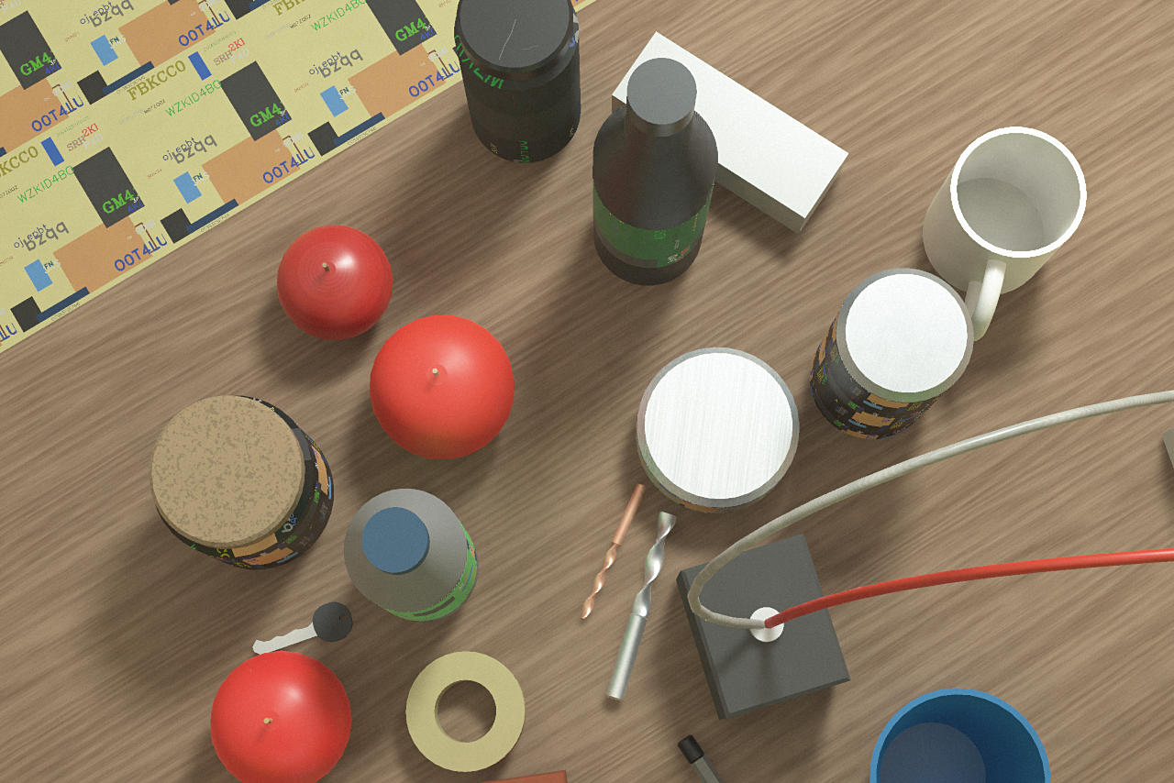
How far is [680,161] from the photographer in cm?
85.3

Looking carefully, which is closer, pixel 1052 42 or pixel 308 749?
pixel 308 749

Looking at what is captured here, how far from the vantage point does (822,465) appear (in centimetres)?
100.3

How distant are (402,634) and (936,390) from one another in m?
0.31

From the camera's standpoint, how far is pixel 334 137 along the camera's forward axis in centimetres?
199.1

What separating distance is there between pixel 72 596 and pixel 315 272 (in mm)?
218

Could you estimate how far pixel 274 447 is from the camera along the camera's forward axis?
907 millimetres

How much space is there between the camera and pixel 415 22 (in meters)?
2.01

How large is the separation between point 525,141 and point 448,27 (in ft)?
3.48

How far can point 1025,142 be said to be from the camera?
3.158 ft

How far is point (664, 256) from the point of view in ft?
3.15

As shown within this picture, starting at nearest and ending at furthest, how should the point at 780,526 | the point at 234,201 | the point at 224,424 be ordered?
the point at 780,526 → the point at 224,424 → the point at 234,201

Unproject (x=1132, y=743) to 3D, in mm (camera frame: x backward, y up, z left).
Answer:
(-976, -184, -285)

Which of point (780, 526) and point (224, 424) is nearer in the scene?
point (780, 526)

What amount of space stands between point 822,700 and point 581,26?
0.39 metres

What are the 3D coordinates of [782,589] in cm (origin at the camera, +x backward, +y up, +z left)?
(-93.0, -9.8, -9.8)

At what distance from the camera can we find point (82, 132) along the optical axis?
1994 millimetres
